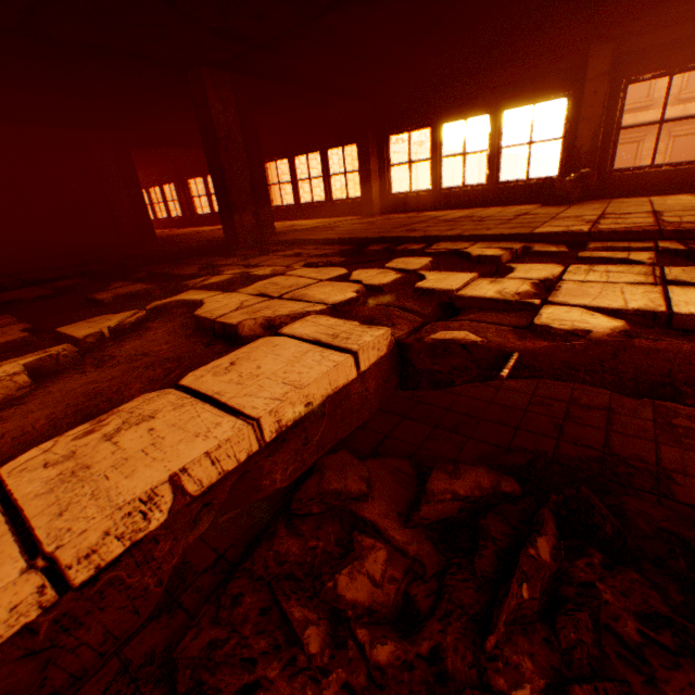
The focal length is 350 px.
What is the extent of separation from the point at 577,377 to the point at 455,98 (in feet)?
28.0

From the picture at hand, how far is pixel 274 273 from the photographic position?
3.35m

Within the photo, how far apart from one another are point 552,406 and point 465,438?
176 cm

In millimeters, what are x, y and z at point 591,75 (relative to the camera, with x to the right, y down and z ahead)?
(4453, -4969, 6348)

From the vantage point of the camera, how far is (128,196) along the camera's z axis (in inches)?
364

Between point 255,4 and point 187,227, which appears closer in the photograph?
point 255,4

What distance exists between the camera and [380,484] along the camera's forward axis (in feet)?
12.5

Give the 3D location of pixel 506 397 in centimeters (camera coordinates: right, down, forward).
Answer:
(285, 91, 623)

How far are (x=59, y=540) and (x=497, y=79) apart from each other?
9.59 m

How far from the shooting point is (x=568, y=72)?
21.8 ft

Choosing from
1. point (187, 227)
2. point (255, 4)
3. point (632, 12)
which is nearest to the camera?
point (255, 4)

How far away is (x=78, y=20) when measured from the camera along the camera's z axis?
379 centimetres

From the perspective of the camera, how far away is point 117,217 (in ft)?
29.9

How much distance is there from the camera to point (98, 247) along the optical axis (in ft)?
29.0

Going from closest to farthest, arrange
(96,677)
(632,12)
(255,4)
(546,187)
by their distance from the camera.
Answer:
(96,677)
(255,4)
(632,12)
(546,187)

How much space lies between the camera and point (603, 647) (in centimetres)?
225

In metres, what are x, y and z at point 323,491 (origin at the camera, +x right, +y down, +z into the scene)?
(-0.23, 1.34, 3.25)

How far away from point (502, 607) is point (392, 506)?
1459 mm

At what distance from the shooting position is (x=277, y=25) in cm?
439

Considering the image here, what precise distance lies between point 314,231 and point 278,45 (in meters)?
2.87

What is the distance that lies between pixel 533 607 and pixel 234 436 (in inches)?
101

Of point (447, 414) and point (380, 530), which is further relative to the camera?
point (447, 414)

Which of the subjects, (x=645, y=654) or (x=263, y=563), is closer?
(x=645, y=654)
